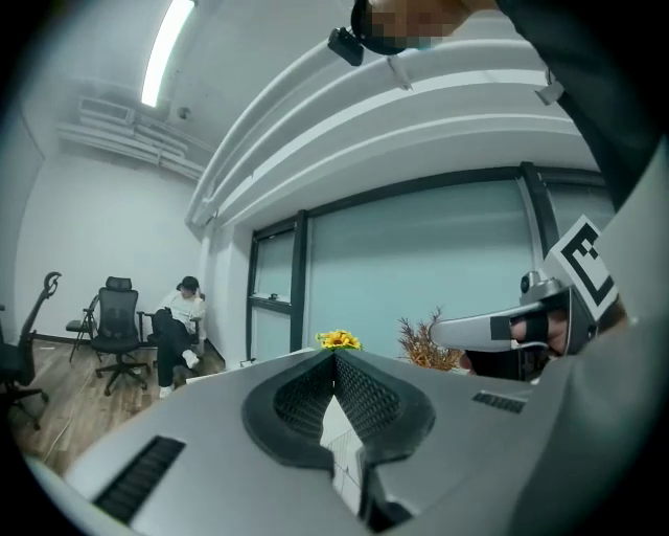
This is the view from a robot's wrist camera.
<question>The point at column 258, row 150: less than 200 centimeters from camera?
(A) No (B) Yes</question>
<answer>B</answer>
